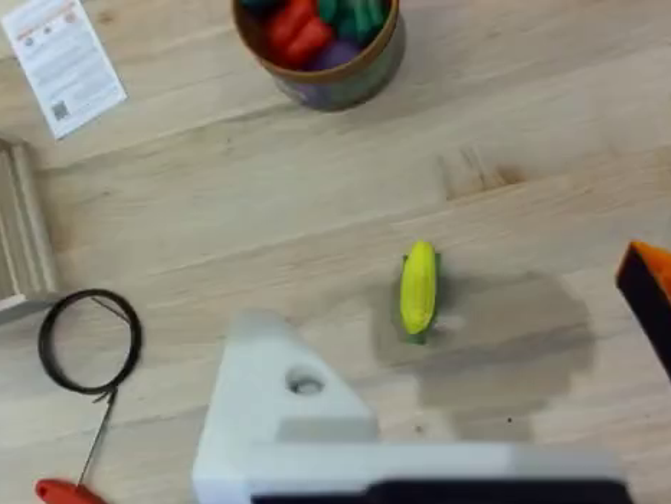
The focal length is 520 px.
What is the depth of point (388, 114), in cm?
54.7
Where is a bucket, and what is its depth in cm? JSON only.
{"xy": [334, 88], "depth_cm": 48.4}
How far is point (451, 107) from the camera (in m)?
0.54
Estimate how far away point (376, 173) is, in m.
0.54
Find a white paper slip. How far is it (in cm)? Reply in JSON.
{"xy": [78, 88], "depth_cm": 61.8}
